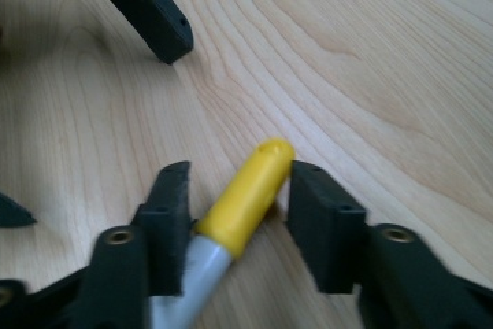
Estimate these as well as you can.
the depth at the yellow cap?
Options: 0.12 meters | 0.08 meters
0.08 meters
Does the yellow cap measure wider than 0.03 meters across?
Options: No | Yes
No
